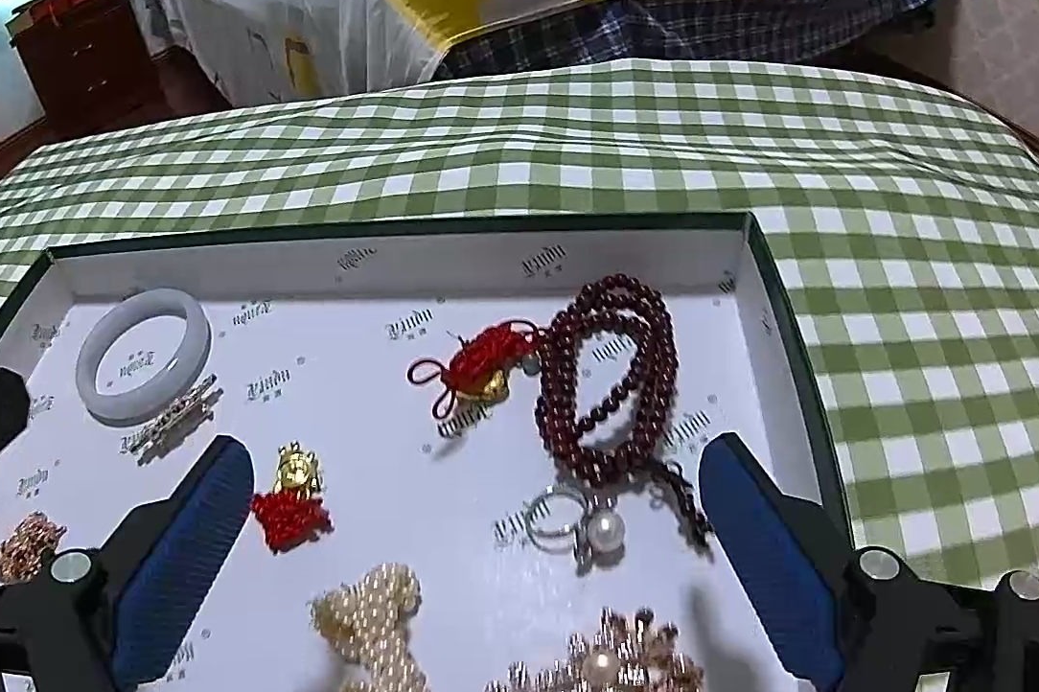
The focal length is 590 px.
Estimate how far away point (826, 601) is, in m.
0.065
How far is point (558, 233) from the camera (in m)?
0.211
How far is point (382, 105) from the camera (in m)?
0.393
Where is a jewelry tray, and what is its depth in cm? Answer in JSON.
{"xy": [320, 315], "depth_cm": 23.6}
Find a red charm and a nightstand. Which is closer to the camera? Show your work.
Red charm: at (479, 372), depth ≈ 19.1 cm
Nightstand: at (91, 69), depth ≈ 164.4 cm
Compare the depths: 19.1 < 164.4
Closer: red charm
